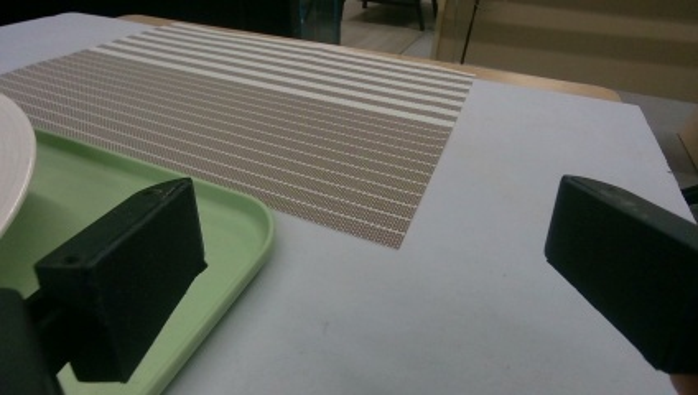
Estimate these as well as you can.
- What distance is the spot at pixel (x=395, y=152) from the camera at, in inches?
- 10.8 in.
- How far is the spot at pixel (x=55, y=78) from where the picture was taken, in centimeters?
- 36.7 cm.
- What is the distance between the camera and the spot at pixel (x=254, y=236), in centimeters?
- 19.7 cm.
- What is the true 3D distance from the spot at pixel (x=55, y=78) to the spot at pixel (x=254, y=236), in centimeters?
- 33.6 cm.
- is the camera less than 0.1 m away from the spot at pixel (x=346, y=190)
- No.
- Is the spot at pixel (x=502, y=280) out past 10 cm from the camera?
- Yes.
